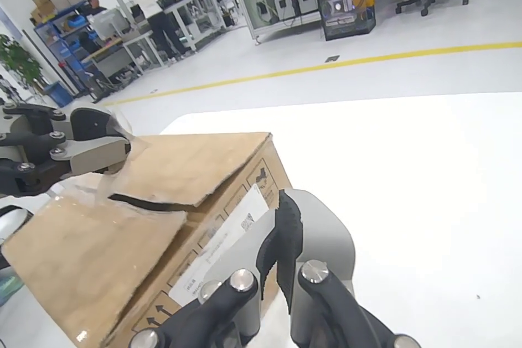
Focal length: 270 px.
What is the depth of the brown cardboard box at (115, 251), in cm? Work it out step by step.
Real size ≈ 23.5 cm
Edge pixels: (51, 316), (234, 133)
Apparent size = sqrt((234 - 51)^2 + (316 - 133)^2) = 259 px
Depth = focal length * real size / apparent size = 270 * 23.5 / 259 = 24.5 cm
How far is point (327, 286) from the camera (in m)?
0.082
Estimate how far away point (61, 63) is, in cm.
487.2
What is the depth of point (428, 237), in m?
0.313
